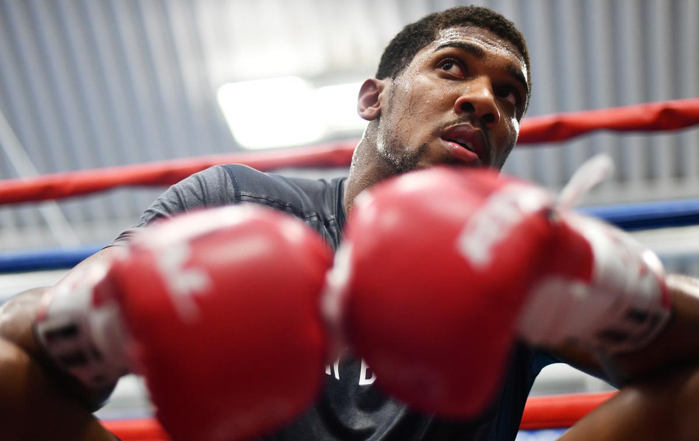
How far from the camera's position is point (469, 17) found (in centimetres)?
115

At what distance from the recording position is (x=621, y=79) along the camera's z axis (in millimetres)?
2902

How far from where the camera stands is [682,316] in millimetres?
609

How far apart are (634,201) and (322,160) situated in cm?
251

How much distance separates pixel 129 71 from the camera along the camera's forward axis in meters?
3.02

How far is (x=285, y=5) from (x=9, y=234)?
2392 mm

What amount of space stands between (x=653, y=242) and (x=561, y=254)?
1717mm

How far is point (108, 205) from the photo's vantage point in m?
3.58

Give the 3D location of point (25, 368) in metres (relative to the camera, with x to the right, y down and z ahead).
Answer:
(-0.32, 0.15, 0.55)

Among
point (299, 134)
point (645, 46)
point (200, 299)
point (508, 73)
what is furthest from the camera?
point (299, 134)

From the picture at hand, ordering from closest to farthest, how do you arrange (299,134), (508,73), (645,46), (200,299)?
(200,299), (508,73), (645,46), (299,134)

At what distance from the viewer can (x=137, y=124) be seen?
3217 millimetres

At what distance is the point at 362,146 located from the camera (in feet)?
3.77

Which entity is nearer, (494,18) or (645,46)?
(494,18)

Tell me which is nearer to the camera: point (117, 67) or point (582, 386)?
point (117, 67)

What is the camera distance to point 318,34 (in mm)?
2867

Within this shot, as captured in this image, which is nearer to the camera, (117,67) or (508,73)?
(508,73)

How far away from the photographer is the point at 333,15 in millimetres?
2807

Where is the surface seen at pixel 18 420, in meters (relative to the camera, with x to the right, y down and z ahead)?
(-0.33, 0.20, 0.56)

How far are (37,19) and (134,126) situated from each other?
27.4 inches

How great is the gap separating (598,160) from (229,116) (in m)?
2.85

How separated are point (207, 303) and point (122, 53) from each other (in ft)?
9.56

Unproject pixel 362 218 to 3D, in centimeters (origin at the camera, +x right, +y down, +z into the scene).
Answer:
(1, 0, 46)
